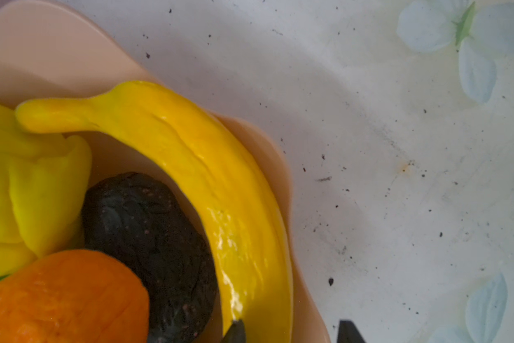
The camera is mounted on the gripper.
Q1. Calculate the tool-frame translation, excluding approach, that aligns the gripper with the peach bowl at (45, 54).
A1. 0.097 metres left, 0.079 metres up

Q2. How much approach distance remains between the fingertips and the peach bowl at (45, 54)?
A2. about 0.059 metres

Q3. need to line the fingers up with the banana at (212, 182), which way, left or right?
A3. left

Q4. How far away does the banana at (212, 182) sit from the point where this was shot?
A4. about 0.099 metres

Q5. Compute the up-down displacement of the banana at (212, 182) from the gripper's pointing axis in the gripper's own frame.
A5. 0.042 metres up

